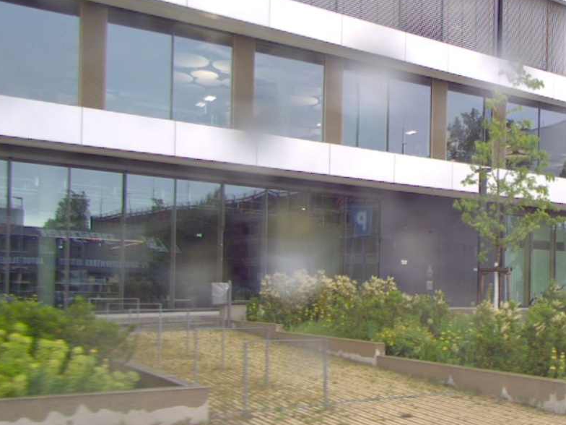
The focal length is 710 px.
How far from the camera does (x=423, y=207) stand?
28.9m

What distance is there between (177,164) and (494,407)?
718 inches

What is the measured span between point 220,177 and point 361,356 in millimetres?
14345

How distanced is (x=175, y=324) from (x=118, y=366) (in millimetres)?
8439

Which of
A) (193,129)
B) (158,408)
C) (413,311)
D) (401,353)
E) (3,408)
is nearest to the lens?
(3,408)

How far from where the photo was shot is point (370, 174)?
26303 mm

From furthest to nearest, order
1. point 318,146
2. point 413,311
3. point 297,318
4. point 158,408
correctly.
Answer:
point 318,146, point 297,318, point 413,311, point 158,408

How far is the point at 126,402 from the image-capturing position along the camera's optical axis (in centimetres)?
713

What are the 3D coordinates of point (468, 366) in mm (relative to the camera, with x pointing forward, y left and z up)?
(9406, -2533, -2022)

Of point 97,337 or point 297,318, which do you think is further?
point 297,318

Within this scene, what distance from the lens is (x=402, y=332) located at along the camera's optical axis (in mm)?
12064

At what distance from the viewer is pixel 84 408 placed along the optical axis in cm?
695

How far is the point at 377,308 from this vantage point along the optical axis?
1354 cm

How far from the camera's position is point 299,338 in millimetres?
14060

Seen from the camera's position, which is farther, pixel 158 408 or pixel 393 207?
pixel 393 207

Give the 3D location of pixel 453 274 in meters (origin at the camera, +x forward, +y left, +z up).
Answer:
(29.42, -7.20, -2.47)

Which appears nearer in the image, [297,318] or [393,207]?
[297,318]

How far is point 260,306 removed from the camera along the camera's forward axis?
55.2ft

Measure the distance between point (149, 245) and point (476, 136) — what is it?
26.8 meters

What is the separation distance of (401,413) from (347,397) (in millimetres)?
1014

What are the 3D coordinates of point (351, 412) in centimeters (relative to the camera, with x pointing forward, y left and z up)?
(775, -76, -213)

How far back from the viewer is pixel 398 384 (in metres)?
9.46

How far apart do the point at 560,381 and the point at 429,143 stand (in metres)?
20.7
